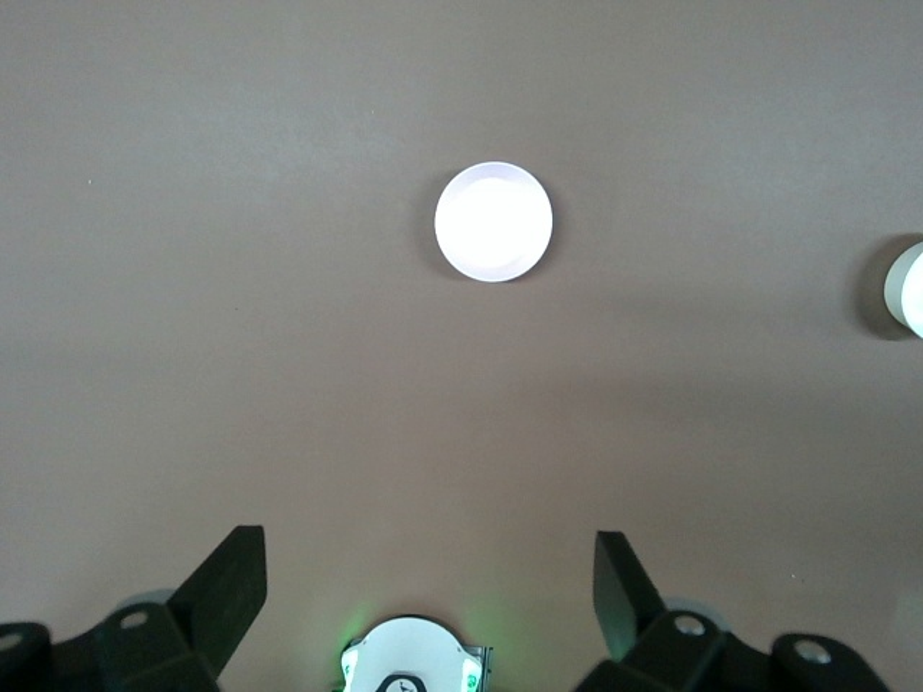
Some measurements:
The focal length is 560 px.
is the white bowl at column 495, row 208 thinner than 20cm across yes
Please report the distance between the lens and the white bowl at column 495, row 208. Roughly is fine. Roughly 0.60m from the viewpoint.
